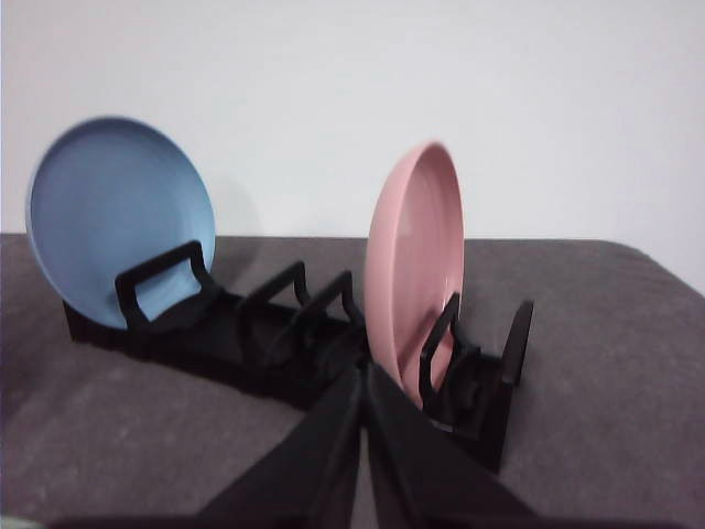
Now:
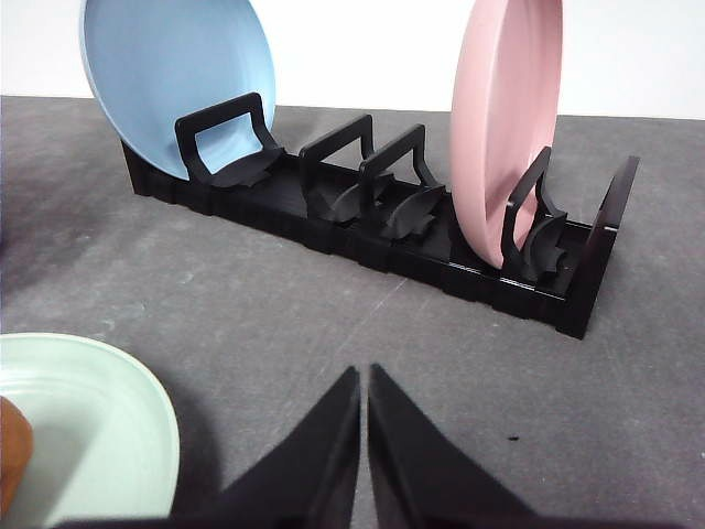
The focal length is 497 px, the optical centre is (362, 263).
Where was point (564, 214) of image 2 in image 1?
[477, 348]
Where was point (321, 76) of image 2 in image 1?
[259, 210]
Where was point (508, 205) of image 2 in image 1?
[421, 356]
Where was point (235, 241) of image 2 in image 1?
[171, 390]
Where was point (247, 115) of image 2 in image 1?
[186, 260]
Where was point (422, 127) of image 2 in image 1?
[348, 273]
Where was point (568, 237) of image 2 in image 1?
[485, 367]
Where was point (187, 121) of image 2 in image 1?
[127, 277]
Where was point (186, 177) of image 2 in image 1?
[124, 326]
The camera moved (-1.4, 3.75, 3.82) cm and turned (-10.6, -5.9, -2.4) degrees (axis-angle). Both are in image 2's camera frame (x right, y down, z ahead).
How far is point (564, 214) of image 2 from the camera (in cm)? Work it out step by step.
Same point in image 1: (477, 348)
Lens distortion: small
Corrected for the turn = (477, 348) rotated by (10.6, 5.9, 2.4) degrees = (528, 262)
Shift in y = 262 - 214 = 48 px
Pixels from centre = 262 - 263 = -1 px
Depth = (focal length × move down - pixels from centre × move ahead) / shift = (497 × 3.75 - (-1) × 3.82) / 48 = (1863.75 - (-3.82)) / 48 = 1867.57 / 48 = 38.9 cm
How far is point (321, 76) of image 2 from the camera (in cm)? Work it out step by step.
Same point in image 1: (259, 210)
Lens distortion: small
Corrected for the turn = (259, 210) rotated by (10.6, 5.9, 2.4) degrees = (313, 112)
Shift in y = 112 - 76 = 36 px
Pixels from centre = 112 - 263 = -151 px
Depth = (focal length × move down - pixels from centre × move ahead) / shift = (497 × 3.75 - (-151) × 3.82) / 36 = (1863.75 - (-576.82)) / 36 = 2440.57 / 36 = 67.8 cm
